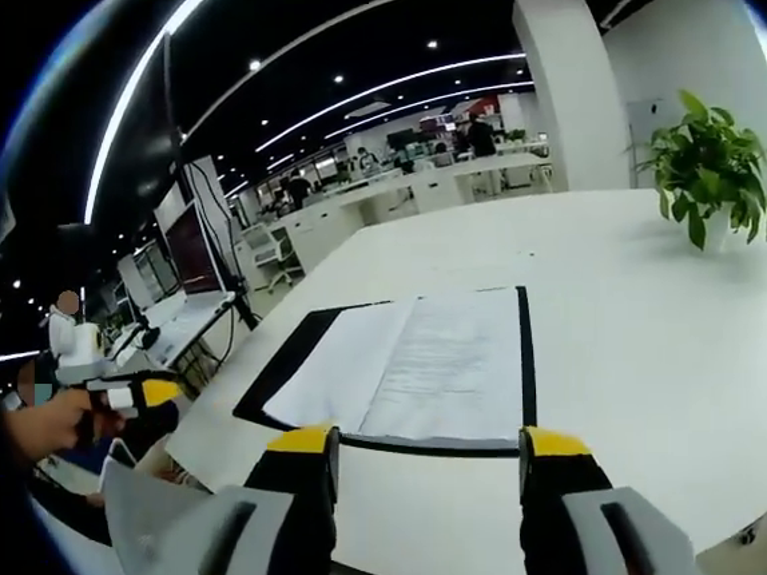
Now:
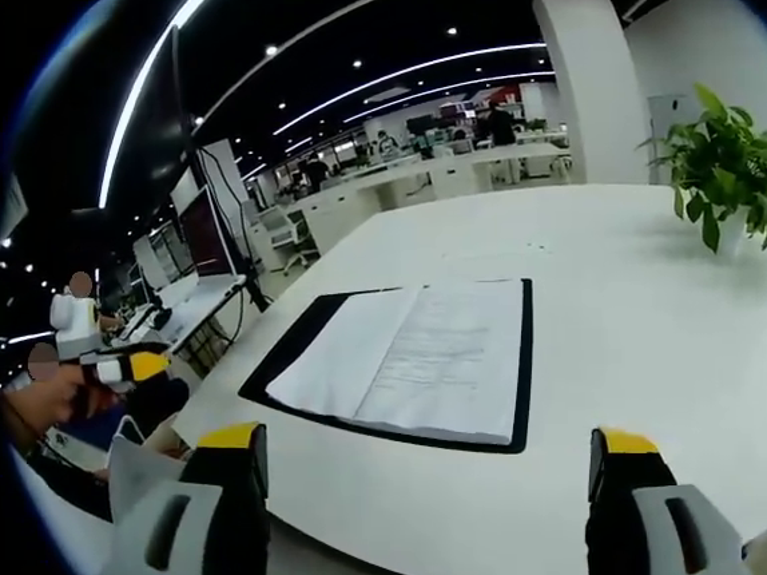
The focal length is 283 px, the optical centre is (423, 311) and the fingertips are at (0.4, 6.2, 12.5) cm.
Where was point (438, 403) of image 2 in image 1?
[445, 413]
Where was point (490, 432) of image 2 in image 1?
[502, 438]
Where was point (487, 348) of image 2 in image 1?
[488, 356]
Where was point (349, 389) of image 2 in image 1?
[350, 404]
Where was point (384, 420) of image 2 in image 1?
[390, 433]
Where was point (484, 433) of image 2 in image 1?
[496, 440]
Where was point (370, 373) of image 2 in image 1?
[371, 387]
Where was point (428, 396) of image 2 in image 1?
[434, 406]
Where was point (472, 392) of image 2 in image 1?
[478, 400]
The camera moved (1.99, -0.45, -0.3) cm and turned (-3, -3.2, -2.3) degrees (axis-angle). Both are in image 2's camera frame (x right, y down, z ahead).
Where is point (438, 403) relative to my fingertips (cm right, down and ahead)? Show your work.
In image 1: (445, 413)
Lens distortion: small
Corrected for the turn = (445, 413) rotated by (3, 3.2, 2.3) degrees = (457, 398)
Parallax in x = 457 − 438 = 19 px
Pixels from centre = 457 − 423 = 34 px
Depth = (focal length × move right − pixels from centre × move ahead) / parallax = (283 × 1.99 − 34 × (-0.3)) / 19 = (563.17 − (-10.2)) / 19 = 573.37 / 19 = 30.2 cm
Right of the camera ≈ 1.8 cm
Down from the camera ≈ 10.2 cm
From the fingertips = (right, down, depth) − fingertips = (1.8, 10.2, 30.2) − (0.4, 6.2, 12.5) = (1.4, 4.0, 17.7) cm
If I closed now, would that point be between the fingertips? no
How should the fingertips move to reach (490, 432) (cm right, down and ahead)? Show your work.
In image 1: (502, 438)
Lens distortion: too large to triangulate
Depth by eye ≈ 25.4 cm
Right of the camera ≈ 6.6 cm
Down from the camera ≈ 11.9 cm
From the fingertips = (right, down, depth) − fingertips = (6.6, 11.9, 25.4) − (0.4, 6.2, 12.5) = (6.2, 5.7, 12.9) cm
If I closed now, would that point be between the fingertips? no
